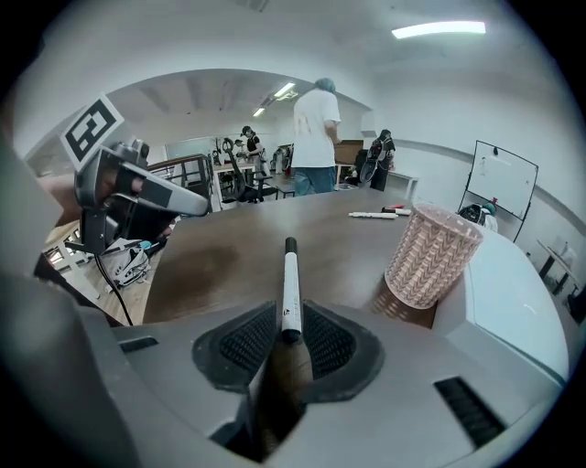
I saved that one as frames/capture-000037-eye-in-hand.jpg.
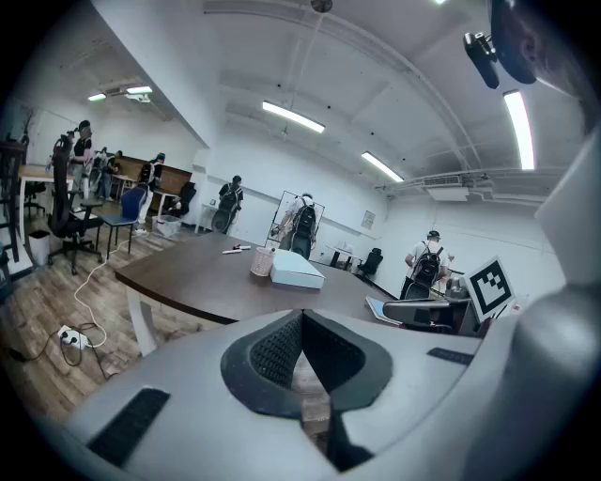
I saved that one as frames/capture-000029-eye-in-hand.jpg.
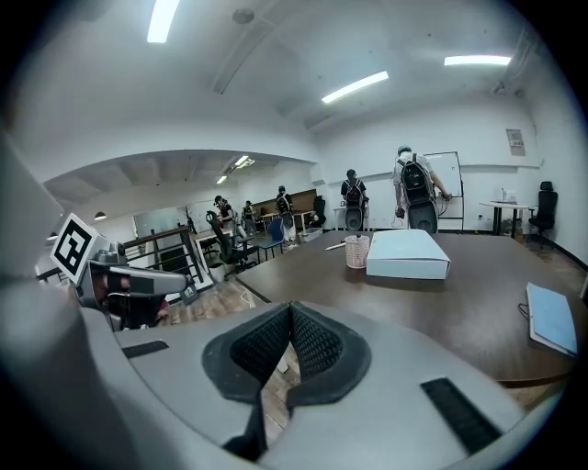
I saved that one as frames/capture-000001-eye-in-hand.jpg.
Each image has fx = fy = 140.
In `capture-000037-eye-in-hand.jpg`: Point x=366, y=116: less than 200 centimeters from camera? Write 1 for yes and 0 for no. 0
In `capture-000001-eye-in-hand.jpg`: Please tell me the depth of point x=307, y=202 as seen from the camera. about 441.1 centimeters
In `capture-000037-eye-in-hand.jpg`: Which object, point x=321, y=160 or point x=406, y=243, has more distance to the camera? point x=321, y=160
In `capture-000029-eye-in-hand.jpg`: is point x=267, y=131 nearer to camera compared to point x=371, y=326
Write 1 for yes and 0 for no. 0
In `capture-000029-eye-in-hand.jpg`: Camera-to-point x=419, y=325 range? about 14.6 centimeters
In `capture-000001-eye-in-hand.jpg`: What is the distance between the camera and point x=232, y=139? about 208.3 centimeters
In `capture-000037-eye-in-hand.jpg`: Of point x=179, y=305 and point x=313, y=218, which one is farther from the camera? point x=313, y=218
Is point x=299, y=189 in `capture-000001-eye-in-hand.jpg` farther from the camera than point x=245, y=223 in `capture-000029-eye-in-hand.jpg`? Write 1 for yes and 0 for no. 1
